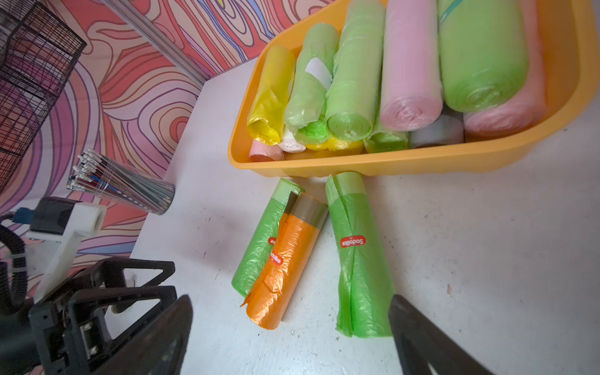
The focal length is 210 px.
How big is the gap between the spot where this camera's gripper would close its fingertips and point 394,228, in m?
0.171

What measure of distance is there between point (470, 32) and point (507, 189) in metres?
0.126

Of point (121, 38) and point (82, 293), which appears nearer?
point (82, 293)

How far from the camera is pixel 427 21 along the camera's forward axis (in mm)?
189

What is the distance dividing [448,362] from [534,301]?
0.164 m

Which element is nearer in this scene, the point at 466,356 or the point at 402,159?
the point at 466,356

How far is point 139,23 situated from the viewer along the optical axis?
1.974ft

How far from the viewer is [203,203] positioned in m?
0.455

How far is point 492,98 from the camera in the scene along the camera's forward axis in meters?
0.158

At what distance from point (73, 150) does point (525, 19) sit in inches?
32.10

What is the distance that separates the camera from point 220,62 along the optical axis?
0.672 metres

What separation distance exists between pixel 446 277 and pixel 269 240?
18.8 cm

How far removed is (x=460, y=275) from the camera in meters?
0.182

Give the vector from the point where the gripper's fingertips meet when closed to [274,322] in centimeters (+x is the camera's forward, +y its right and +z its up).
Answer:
(14.3, -1.7, -9.2)

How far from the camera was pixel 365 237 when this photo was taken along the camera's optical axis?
20.3 cm

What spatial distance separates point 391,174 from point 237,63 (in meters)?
0.609

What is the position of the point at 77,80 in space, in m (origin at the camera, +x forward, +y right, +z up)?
(0.518, -0.524, 0.247)

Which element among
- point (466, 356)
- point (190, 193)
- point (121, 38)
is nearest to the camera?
point (466, 356)

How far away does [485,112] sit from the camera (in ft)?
0.582

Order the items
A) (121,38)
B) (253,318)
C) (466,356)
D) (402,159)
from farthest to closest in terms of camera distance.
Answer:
(121,38), (253,318), (402,159), (466,356)

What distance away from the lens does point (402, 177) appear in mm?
238

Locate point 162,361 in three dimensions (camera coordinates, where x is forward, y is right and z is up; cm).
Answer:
(7.5, -4.6, -5.8)

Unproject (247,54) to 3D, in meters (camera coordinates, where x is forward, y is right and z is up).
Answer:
(0.610, -0.123, 0.360)

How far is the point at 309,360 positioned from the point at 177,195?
0.462 m

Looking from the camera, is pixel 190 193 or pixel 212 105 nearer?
pixel 190 193

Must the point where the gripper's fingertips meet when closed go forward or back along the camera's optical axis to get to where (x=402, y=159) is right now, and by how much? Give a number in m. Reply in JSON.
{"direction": "forward", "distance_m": 0.079}

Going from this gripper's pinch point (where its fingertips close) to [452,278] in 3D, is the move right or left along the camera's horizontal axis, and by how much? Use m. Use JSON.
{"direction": "right", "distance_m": 0.143}
